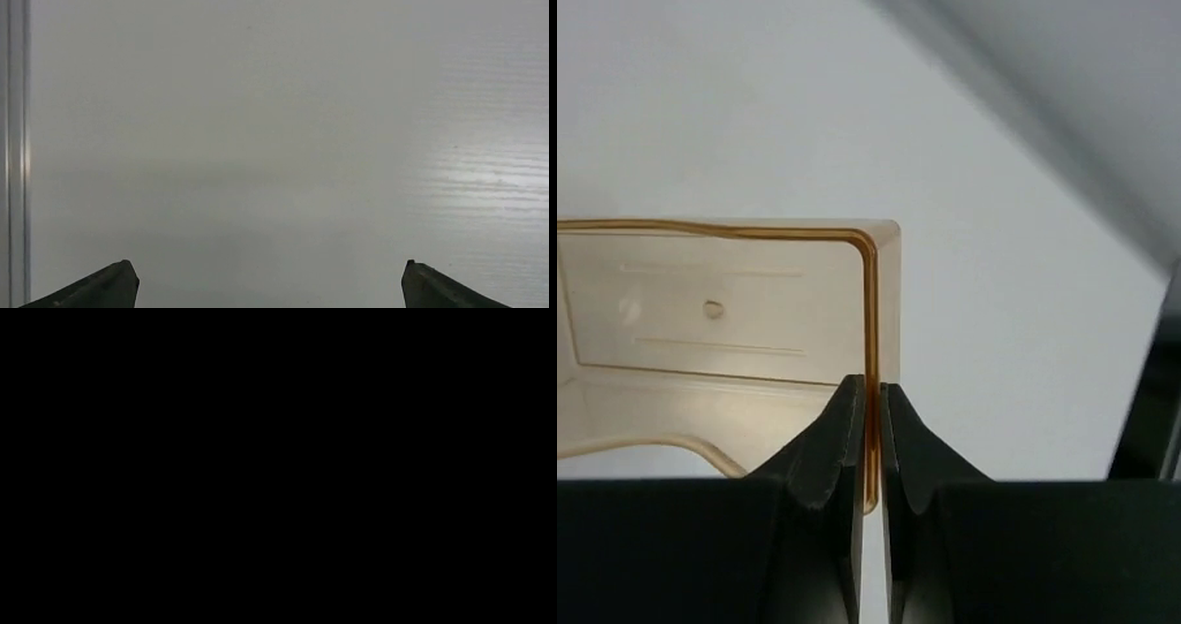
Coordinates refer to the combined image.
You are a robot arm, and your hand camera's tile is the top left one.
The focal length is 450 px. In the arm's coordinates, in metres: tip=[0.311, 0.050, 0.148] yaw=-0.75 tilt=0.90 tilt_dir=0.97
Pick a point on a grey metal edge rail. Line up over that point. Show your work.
Grey metal edge rail: pixel (12, 115)
Where the gripper would land: (315, 248)
Offset right in the image ≈ -0.223 m
Offset up in the image ≈ 0.098 m
Image right, in the arm's axes = (cos(yaw), sin(yaw)) = (cos(-0.75), sin(-0.75)) = (0.732, -0.682)
Image up, in the arm's axes = (-sin(yaw), cos(yaw)) = (0.682, 0.732)
Move = offset right · image right + offset up · image up = -0.223 · (0.732, -0.682) + 0.098 · (0.682, 0.732) = (-0.096, 0.224) m
Goal = tip + move = (0.311, 0.050) + (-0.096, 0.224) = (0.215, 0.274) m
Distance to move = √((-0.096)² + 0.224²) = 0.244 m
Lined up already (within 0.02 m)? 0.244 ≥ 0.02, so no
